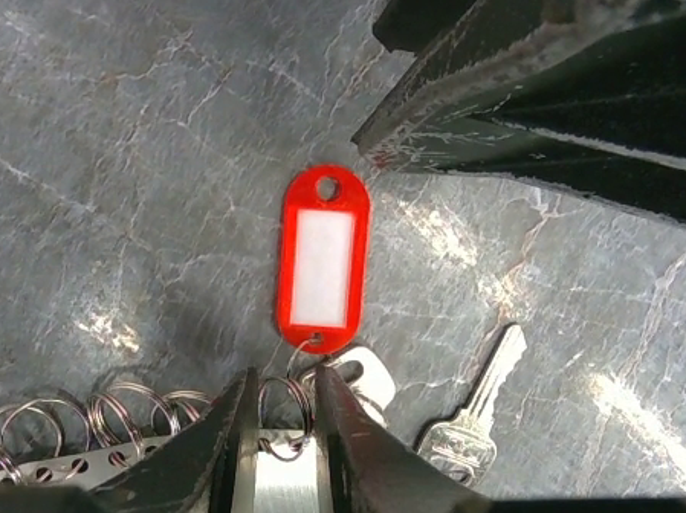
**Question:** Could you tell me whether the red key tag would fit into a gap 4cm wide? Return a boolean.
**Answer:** True

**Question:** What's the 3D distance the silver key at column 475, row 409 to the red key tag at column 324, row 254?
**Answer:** As the crow flies, the silver key to the red key tag is 7cm.

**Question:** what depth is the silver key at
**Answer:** The scene depth at the silver key is 17cm.

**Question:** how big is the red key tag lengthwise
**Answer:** Tip to tip, the red key tag measures about 5cm.

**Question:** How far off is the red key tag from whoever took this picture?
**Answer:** The picture puts the red key tag at a depth of 16cm.

